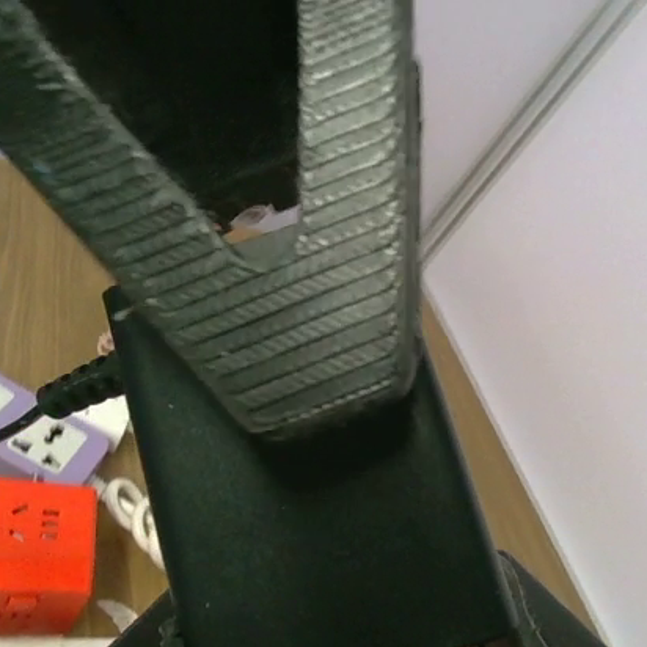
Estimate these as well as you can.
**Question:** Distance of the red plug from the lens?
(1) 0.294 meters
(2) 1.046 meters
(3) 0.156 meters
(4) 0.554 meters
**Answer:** (1) 0.294 meters

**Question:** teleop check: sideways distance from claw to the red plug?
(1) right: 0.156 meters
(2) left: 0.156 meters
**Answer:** (2) left: 0.156 meters

